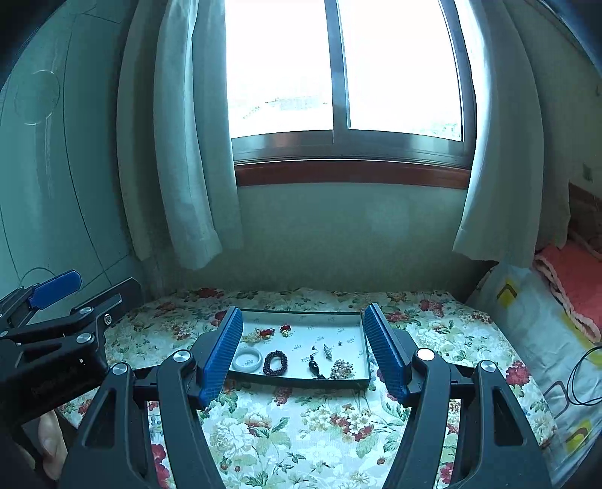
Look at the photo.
Question: Of the black pendant at <315, 366> and pixel <409, 274>, which lies nearer to the camera?
(a) the black pendant at <315, 366> (b) pixel <409, 274>
Answer: a

Question: What's the depth to the dark-rimmed white tray at <301, 382>?
(a) 0.392 metres (b) 2.710 metres (c) 1.423 metres (d) 0.747 metres
Answer: a

Question: distance from camera to pixel <391, 245>?
(a) 0.195 metres (b) 1.439 metres (c) 0.739 metres (d) 0.380 metres
Answer: c

Question: How far is pixel <251, 290> from me, looking through this camera?
(a) 0.783 metres (b) 1.668 metres (c) 0.368 metres
Answer: a

Question: I want the one farther from the camera, pixel <458, 322> or pixel <347, 431>.
(a) pixel <458, 322> (b) pixel <347, 431>
Answer: a

Question: What's the depth of pixel <287, 380> in this frame?
(a) 0.624 metres (b) 0.393 metres
Answer: b

Question: The dark-rimmed white tray at <301, 382> is how far from the black pendant at <315, 366>?
(a) 0.020 metres (b) 0.033 metres (c) 0.012 metres (d) 0.056 metres
Answer: d

Question: From the camera, how far is pixel <313, 373>?
(a) 0.434 metres (b) 0.308 metres
Answer: a

